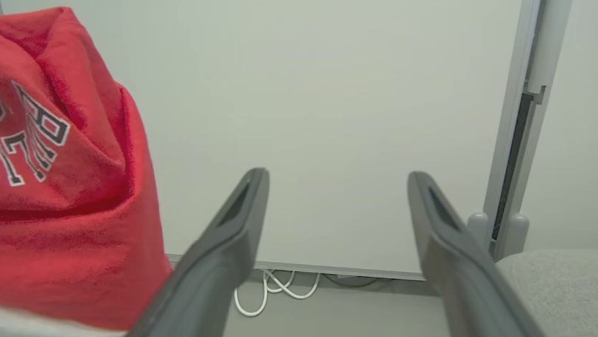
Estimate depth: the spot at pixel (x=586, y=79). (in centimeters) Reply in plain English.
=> Relative to the camera, the spot at pixel (x=586, y=79) sits at a depth of 53.7 cm.
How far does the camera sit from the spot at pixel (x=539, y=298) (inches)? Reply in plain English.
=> Measured from the camera, the spot at pixel (x=539, y=298) is 13.0 in away.
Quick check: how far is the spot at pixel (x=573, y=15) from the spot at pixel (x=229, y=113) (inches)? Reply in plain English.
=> In the real scene, the spot at pixel (x=573, y=15) and the spot at pixel (x=229, y=113) are separated by 24.5 in, point to point.
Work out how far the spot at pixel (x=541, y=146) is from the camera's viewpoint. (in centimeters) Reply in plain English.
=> The spot at pixel (x=541, y=146) sits 59.5 cm from the camera.
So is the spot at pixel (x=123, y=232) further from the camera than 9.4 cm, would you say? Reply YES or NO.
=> YES
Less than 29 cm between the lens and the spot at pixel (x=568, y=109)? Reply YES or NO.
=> NO
